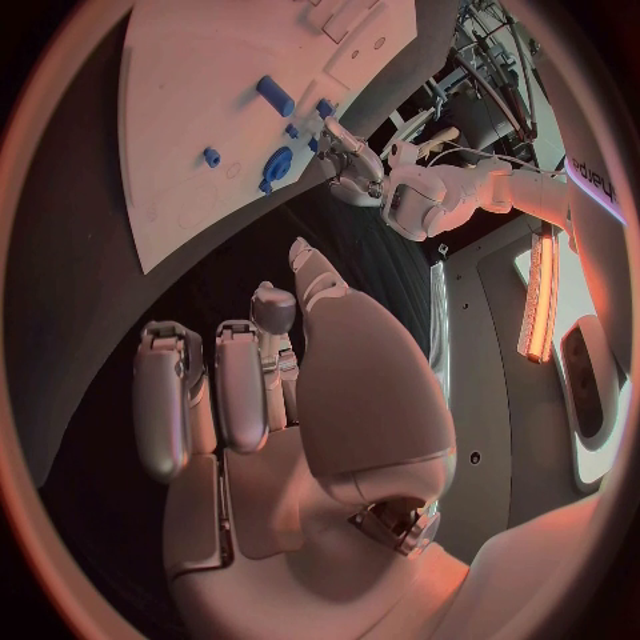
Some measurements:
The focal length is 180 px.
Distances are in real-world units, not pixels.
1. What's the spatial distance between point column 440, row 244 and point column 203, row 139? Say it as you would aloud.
Three hundred fifteen centimetres.
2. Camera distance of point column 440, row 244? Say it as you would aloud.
Two hundred thirty-three centimetres.
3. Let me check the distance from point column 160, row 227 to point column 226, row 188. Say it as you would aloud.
Ten centimetres.
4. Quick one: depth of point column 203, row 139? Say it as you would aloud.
Eleven centimetres.
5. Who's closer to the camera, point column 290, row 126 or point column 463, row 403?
Point column 290, row 126.
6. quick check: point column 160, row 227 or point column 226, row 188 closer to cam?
Point column 160, row 227.
